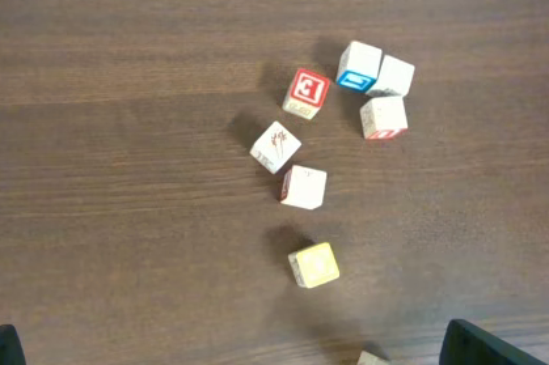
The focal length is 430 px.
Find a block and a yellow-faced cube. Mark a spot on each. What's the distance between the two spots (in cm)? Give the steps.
Block: at (303, 192), depth ≈ 36.4 cm
Yellow-faced cube: at (311, 260), depth ≈ 35.6 cm
Difference in the image plane ≈ 5.7 cm
Depth difference = 36.4 - 35.6 = 0.8 cm
Straight-line distance = √(difference in the image plane² + depth difference²) = √(5.7² + 0.8²) = 5.8 cm
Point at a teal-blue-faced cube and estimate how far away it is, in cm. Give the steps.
Position in the image: (358, 71)
Edge pixels: (352, 89), (367, 45)
Span in pixels = √((367 - 352)² + (89 - 45)²) = 46 px
Physical span ≈ 4.2 cm
Distance from the camera = focal length · physical span / span in pixels = 430 · 4.2 / 46 = 39.3 cm
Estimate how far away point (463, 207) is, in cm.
41.4
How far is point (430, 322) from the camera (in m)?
0.389
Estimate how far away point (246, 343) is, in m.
0.366
